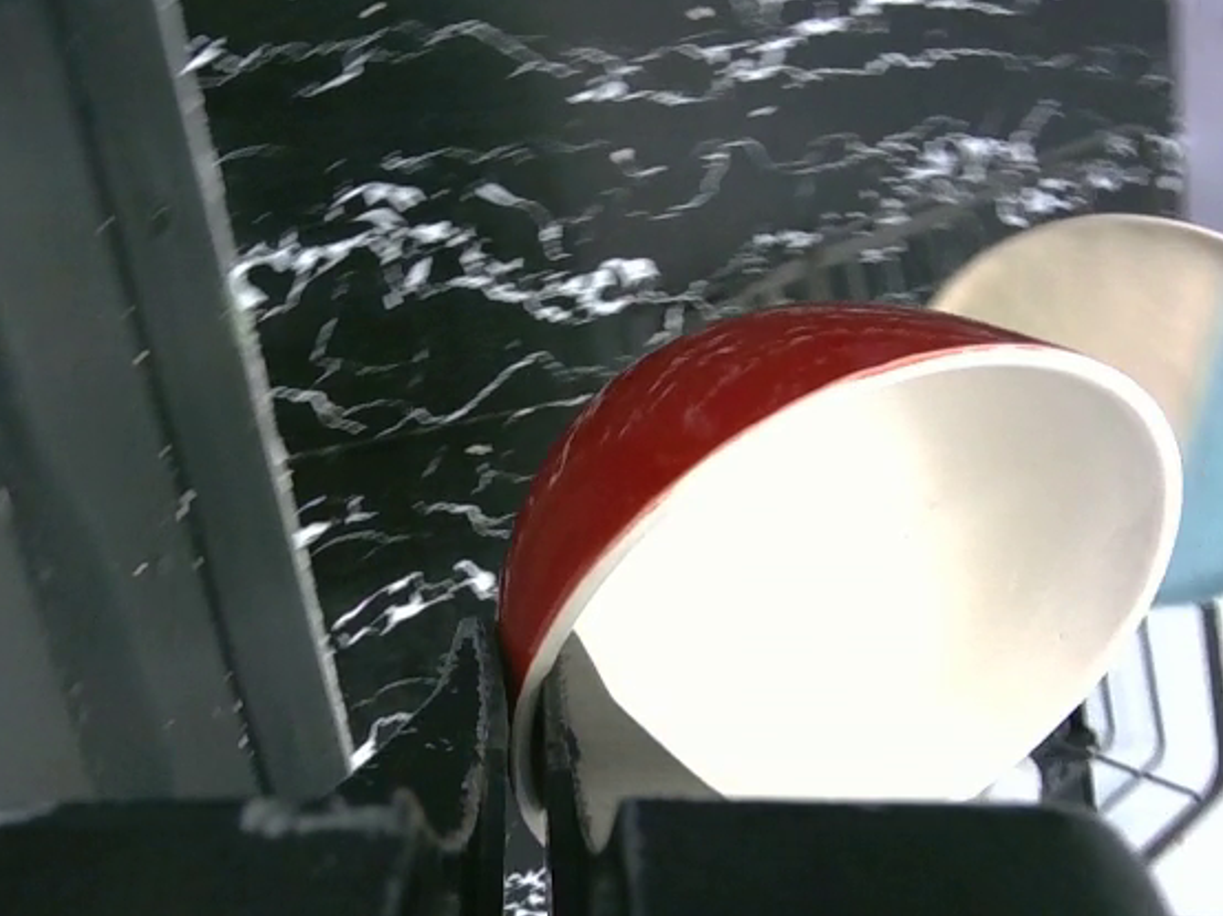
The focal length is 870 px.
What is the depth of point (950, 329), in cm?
12.2
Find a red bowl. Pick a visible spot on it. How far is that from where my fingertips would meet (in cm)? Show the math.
Where the fingertips would meet: at (528, 634), depth ≈ 14.9 cm
Red bowl: at (846, 544), depth ≈ 17.5 cm
Ahead = object depth − fingertip depth = 17.5 − 14.9 = 2.6 cm
Right of the fingertips ≈ 6.4 cm
Down from the fingertips ≈ -1.5 cm
Total distance = √(ahead² + right² + down²) = √(2.6² + 6.4² + (-1.5)²) = 7.1 cm
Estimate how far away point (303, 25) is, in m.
0.352
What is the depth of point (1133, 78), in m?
0.604
